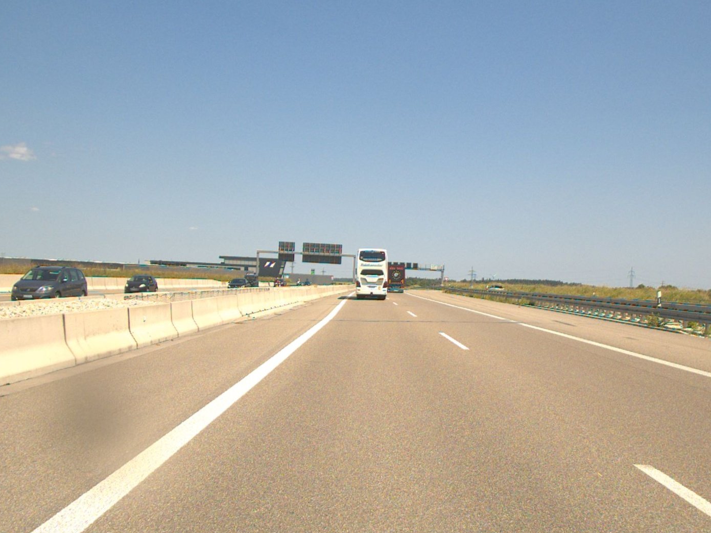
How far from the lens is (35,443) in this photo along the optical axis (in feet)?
25.7

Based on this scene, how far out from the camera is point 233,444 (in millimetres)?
7856

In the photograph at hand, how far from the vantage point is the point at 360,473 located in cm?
664

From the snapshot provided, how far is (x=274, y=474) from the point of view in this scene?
6.63 meters

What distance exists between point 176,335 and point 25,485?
49.1 feet

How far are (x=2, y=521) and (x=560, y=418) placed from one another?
20.4ft

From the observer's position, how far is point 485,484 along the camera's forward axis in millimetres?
6252

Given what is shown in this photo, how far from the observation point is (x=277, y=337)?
73.6ft

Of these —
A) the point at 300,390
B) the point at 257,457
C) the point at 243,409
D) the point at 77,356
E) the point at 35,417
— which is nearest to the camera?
the point at 257,457

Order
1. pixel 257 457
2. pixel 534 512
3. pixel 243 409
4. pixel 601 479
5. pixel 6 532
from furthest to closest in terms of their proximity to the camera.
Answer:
pixel 243 409 → pixel 257 457 → pixel 601 479 → pixel 534 512 → pixel 6 532

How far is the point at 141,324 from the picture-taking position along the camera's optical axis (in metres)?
18.7

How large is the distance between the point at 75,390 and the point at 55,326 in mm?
2825

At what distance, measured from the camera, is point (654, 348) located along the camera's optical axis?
66.2ft

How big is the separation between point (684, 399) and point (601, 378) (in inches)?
98.8

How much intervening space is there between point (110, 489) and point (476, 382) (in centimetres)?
755

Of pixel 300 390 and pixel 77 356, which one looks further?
pixel 77 356

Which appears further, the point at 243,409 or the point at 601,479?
the point at 243,409

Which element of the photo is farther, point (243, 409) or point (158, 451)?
point (243, 409)

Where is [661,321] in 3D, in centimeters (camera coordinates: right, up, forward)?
(1129, -194, 2992)

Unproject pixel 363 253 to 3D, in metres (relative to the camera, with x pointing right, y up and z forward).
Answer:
(0.67, 0.99, 66.08)

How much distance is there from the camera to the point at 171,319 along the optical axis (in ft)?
69.6

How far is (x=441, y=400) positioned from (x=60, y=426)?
472cm

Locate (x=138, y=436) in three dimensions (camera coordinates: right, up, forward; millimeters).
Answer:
(-2126, -1589, 8164)
